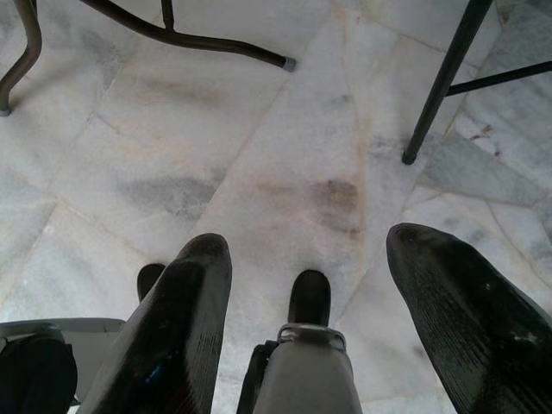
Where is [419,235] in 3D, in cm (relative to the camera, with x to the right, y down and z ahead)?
(3.6, 0.8, 8.7)

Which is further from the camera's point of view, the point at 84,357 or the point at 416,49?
the point at 416,49

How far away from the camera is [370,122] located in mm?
648

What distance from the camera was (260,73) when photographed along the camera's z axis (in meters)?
0.675

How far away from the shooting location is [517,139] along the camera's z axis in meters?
0.629

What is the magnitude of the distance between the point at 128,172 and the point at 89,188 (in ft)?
0.275

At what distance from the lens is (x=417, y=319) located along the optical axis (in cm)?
8.8

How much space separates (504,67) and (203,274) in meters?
0.762

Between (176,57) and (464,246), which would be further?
(176,57)

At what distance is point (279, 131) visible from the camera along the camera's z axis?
658 mm

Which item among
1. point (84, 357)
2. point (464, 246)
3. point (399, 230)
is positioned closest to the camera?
point (464, 246)

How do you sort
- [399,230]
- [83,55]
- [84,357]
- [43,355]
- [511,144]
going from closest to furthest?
[399,230] < [43,355] < [84,357] < [511,144] < [83,55]

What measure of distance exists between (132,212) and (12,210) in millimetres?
247

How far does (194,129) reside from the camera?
0.669 m

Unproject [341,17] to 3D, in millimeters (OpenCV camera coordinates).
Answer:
(129, -367, 679)

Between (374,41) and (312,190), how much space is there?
0.313 metres

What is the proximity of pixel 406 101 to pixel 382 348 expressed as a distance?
44.6 centimetres

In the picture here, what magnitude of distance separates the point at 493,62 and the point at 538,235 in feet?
1.062

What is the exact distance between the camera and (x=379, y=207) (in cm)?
62.8

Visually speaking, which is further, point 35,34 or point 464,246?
point 35,34

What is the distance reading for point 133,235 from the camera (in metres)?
0.648

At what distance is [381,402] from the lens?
0.591 meters

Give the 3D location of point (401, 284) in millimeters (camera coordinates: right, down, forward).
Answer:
(34, 22, 95)
